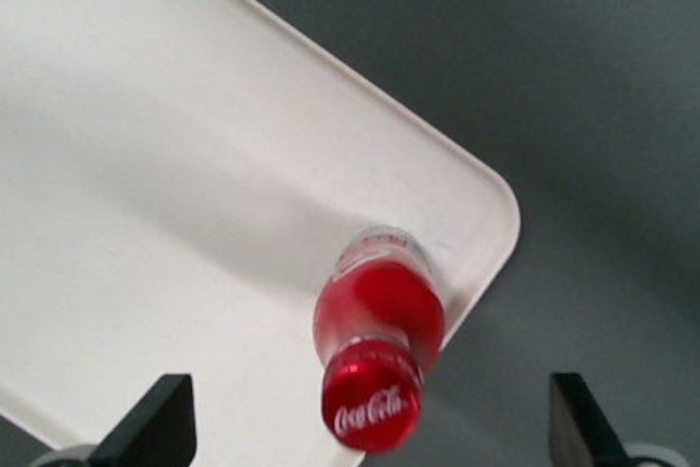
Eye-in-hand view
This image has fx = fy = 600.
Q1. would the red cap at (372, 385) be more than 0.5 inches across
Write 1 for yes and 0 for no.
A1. 1

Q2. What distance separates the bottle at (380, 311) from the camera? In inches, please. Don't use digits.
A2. eight inches

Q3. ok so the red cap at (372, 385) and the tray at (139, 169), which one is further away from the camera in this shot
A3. the tray

